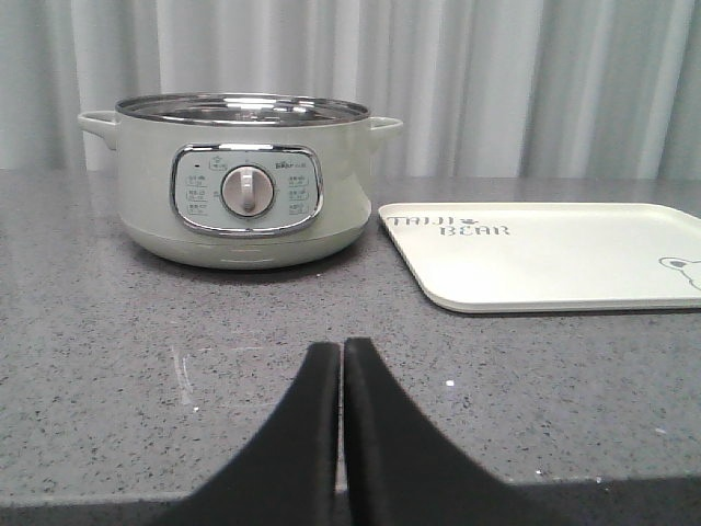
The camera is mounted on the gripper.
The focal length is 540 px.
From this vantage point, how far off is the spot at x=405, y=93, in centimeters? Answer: The range from the camera to the spot at x=405, y=93 is 86.4 cm.
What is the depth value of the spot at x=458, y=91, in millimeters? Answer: From the viewpoint of this photo, the spot at x=458, y=91 is 869 mm away.
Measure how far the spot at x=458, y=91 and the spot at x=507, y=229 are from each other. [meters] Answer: In the real scene, the spot at x=458, y=91 and the spot at x=507, y=229 are separated by 0.342 m, point to point.
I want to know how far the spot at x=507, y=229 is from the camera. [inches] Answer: From the lens, the spot at x=507, y=229 is about 24.1 in away.
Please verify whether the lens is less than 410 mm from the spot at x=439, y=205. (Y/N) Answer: N
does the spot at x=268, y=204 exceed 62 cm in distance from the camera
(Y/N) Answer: N
